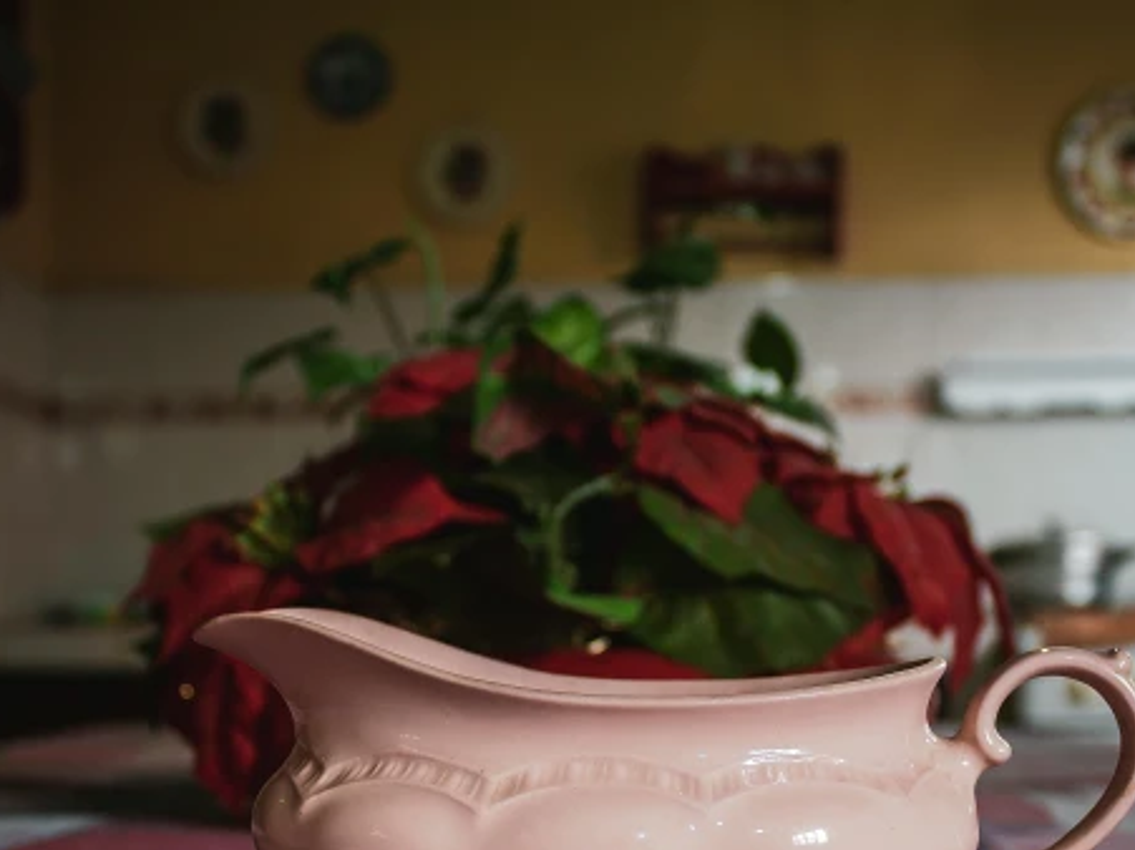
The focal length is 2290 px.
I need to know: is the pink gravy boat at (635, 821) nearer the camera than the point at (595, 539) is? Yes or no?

Yes

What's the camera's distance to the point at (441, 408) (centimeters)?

69.0 centimeters

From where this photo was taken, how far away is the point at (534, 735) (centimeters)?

50.8 centimeters

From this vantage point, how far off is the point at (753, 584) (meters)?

0.664 meters

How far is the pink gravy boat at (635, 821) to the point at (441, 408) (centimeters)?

22.6 centimeters

